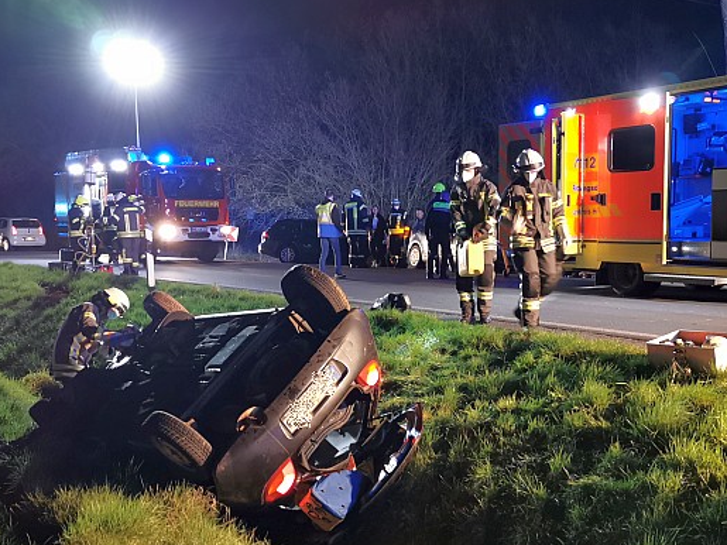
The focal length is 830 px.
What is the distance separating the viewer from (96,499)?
14.3 feet

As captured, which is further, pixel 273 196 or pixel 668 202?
pixel 273 196

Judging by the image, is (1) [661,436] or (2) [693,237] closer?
(1) [661,436]

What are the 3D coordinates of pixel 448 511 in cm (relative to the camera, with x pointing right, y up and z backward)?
(49, -138, -476)

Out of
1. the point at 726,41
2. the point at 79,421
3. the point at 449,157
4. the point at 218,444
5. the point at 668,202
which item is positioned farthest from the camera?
the point at 449,157

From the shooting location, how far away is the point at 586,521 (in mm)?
3973

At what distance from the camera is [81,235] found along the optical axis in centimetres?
1747

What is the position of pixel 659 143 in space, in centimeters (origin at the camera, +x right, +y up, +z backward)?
(405, 177, -1107)

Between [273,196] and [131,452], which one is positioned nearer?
[131,452]

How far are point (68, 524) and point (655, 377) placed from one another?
343 cm

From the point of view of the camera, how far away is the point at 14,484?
496 centimetres

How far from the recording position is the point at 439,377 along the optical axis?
6.37 metres

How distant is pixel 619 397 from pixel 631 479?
3.14 feet

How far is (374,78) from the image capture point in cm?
2736

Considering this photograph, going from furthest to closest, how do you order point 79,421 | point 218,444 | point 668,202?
point 668,202 → point 79,421 → point 218,444

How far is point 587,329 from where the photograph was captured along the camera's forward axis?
838 centimetres

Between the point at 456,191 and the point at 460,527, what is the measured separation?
4426 millimetres

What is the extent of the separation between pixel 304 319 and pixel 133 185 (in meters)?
18.8

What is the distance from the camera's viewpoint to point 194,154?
34.0m

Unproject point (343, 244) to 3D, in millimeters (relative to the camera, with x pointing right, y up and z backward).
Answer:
(-482, 690, -20957)

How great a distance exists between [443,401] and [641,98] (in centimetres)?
716

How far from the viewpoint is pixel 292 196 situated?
1137 inches

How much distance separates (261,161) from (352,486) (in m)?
26.2
